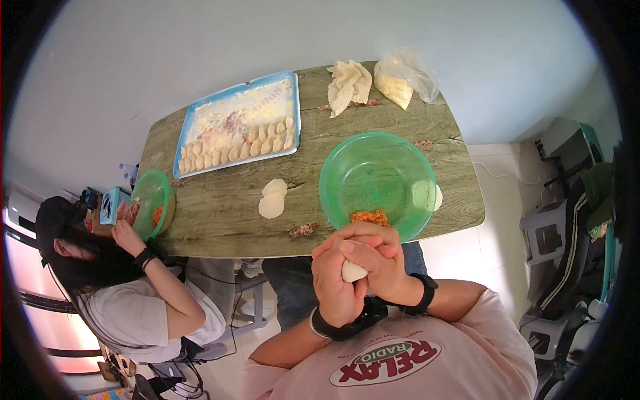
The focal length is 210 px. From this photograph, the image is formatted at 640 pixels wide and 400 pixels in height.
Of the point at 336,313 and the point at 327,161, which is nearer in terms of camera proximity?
the point at 336,313

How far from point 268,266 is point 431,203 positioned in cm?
46.6

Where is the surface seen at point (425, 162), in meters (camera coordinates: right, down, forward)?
(0.223, -0.059, 0.372)

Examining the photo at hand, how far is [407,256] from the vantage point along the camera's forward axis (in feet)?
1.691

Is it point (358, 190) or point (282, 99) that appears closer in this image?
point (358, 190)

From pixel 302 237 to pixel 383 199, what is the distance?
0.658 ft

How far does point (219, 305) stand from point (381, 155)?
677 mm

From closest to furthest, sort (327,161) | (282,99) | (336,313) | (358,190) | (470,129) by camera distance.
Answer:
1. (336,313)
2. (327,161)
3. (358,190)
4. (282,99)
5. (470,129)

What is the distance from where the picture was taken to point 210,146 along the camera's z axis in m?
0.564

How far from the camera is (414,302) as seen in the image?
0.213 meters

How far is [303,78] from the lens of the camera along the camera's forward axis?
60.4 cm

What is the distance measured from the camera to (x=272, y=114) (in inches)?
22.08

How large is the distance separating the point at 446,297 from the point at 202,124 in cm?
79.5

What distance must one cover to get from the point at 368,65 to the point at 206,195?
0.654m

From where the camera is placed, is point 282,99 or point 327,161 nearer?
point 327,161

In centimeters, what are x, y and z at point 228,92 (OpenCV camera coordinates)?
(-31.2, -35.4, 62.3)

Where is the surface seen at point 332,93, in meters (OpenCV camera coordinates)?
(0.050, -0.290, 0.551)

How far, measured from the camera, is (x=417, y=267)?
1.652 feet

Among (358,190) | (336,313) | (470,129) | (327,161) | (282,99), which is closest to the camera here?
(336,313)

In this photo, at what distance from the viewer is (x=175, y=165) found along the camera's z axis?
1.803 ft

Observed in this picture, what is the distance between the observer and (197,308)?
381 millimetres

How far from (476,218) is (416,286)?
1.094ft

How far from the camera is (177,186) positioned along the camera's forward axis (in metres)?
0.557
